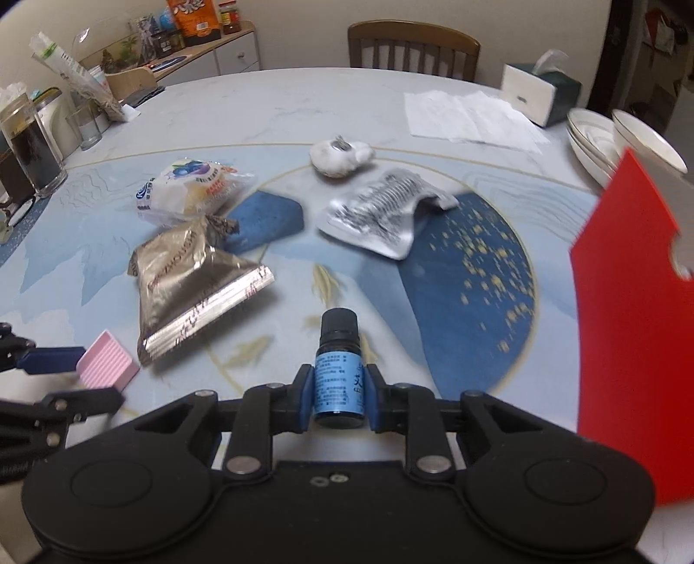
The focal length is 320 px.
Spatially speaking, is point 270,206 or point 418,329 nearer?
point 418,329

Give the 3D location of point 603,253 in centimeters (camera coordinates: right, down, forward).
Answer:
(17.8, -2.9, 16.3)

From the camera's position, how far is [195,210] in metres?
0.222

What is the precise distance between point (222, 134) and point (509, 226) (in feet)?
1.125

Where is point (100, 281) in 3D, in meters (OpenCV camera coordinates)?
(-0.208, -0.013, 0.225)

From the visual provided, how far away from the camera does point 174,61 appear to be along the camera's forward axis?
0.615 meters

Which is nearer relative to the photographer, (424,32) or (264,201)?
(264,201)

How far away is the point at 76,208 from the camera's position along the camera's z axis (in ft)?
0.987

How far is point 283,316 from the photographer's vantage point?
19.9cm

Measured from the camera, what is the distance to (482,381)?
169mm

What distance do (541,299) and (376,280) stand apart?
0.120 meters

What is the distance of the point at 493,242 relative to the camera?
22.9cm

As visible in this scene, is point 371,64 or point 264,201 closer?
point 264,201

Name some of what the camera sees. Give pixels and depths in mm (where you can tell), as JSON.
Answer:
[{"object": "tissue box", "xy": [538, 93], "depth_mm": 321}, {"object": "small dark bottle", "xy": [338, 347], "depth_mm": 142}, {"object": "red box", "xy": [629, 347]}, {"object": "tray", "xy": [106, 362], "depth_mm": 172}, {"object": "bowl", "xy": [642, 143]}, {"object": "wooden chair", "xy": [412, 46], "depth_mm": 856}]

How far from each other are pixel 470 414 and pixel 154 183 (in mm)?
254

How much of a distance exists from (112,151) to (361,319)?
48.1 cm

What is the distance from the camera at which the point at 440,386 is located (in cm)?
16.9

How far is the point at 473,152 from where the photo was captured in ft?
0.996
